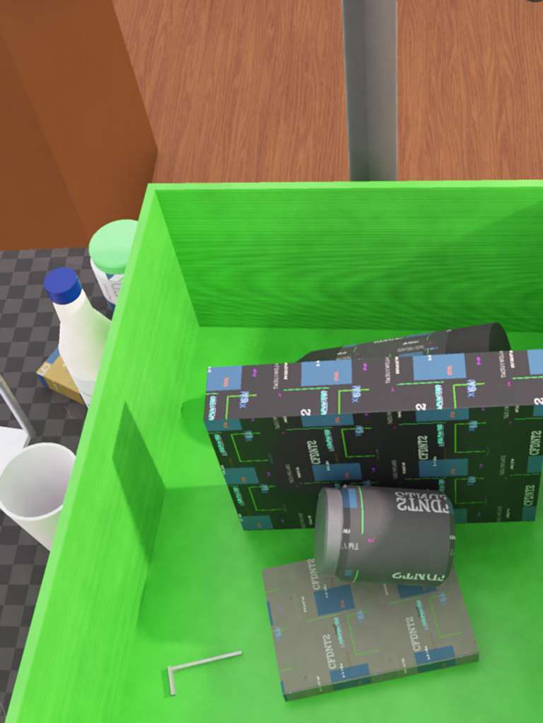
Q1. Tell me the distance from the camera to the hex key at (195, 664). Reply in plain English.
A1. The camera is 94.8 cm from the hex key at (195, 664).

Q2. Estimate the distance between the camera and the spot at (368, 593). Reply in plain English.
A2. Roughly 94.6 cm.

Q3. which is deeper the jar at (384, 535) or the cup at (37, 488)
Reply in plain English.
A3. The cup.

